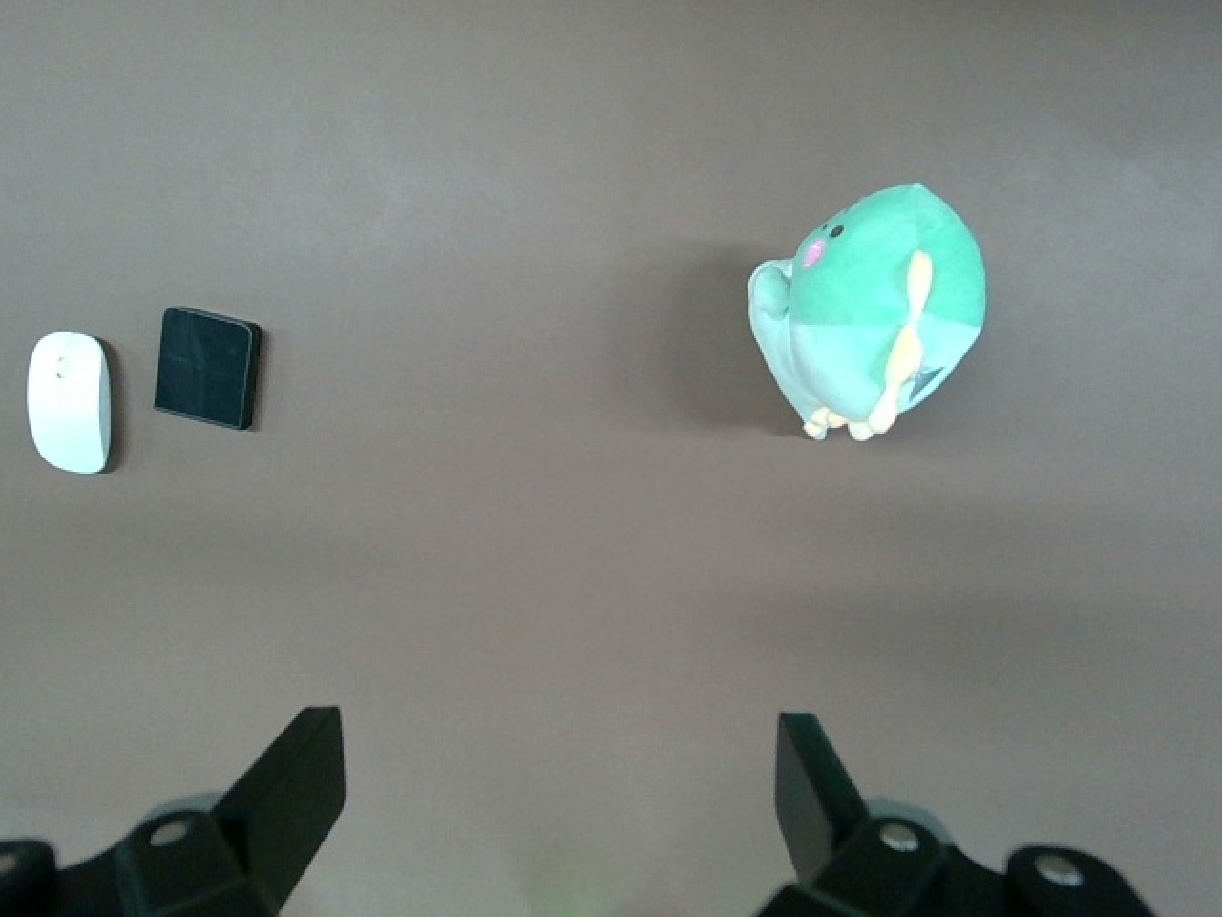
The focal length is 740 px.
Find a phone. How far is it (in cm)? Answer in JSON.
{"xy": [205, 367], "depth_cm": 57.3}
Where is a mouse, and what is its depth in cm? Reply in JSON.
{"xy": [67, 404], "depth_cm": 57.7}
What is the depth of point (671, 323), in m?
0.56
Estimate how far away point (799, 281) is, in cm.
41.5
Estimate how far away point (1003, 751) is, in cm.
60.4
